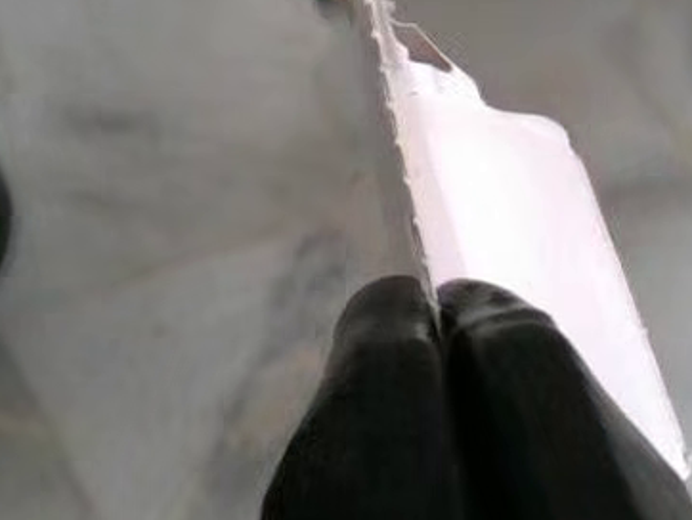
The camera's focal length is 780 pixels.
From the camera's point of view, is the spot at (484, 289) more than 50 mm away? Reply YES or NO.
YES
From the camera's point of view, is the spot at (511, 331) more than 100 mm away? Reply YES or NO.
NO
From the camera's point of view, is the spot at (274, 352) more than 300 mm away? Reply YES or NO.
YES
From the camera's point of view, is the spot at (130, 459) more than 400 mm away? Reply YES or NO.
YES
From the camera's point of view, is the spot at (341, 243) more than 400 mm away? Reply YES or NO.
YES
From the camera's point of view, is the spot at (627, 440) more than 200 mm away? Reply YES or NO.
NO
